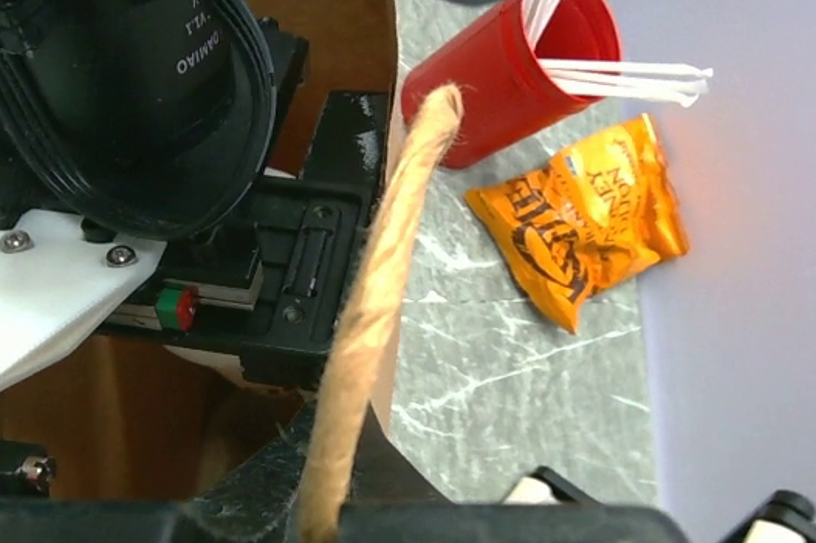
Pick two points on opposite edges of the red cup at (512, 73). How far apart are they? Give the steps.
Physical size ~ 9.6 cm
Opposite edges: (483, 14), (539, 128)
Apparent size = sqrt((539 - 483)**2 + (128 - 14)**2) = 127 px
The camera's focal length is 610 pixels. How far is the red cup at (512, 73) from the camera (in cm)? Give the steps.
Depth = focal length * physical size / apparent size = 610 * 9.6 / 127 = 46.1 cm
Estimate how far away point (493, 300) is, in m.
0.58
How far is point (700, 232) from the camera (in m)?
0.64
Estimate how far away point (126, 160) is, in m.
0.12
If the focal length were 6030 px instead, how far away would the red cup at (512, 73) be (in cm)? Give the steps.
Depth = focal length * physical size / apparent size = 6030 * 9.6 / 127 = 455.8 cm
